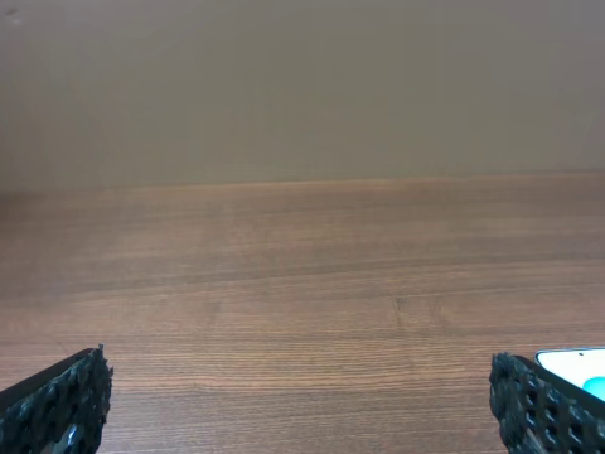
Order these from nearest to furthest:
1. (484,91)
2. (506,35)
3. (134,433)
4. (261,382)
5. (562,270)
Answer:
(134,433)
(261,382)
(562,270)
(506,35)
(484,91)

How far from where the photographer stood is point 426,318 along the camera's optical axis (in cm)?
35.3

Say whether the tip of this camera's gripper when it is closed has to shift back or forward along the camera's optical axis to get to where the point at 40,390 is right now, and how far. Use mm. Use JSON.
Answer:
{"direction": "back", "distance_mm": 22}

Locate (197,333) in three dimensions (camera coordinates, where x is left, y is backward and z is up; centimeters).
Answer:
(9.0, -35.1, -9.1)

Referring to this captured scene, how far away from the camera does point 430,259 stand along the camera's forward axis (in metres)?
0.432

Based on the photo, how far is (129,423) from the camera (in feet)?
0.911

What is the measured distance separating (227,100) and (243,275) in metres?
0.271

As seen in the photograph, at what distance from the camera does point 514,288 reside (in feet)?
1.250

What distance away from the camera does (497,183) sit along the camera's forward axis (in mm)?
586

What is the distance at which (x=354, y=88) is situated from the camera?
1.824 feet

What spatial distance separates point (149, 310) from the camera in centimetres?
38.1

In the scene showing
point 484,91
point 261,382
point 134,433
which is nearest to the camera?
point 134,433

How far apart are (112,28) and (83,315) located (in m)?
0.367

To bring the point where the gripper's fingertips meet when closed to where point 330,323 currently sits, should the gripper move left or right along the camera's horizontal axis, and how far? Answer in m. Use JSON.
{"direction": "right", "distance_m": 0.024}

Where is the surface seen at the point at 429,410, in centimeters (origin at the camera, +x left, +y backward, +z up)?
(-8.6, -27.4, -12.4)

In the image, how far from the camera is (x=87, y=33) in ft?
1.725

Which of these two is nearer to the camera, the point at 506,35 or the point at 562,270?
the point at 562,270

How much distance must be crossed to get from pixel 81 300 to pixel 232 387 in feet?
0.651

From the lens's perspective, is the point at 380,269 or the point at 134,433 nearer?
the point at 134,433

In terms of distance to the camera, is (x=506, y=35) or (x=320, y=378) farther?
(x=506, y=35)

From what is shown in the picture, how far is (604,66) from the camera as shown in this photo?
537 millimetres

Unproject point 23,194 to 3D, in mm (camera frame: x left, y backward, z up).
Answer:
(436, -639, 50)

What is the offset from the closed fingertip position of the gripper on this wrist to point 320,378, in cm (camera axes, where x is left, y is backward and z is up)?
(-1.3, -20.7, -7.8)

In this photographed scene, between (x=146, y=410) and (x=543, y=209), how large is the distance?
1.629 ft

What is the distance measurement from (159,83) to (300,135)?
0.204m

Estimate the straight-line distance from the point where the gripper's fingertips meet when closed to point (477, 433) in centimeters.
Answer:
22.1

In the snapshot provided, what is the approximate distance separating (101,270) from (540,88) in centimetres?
60.3
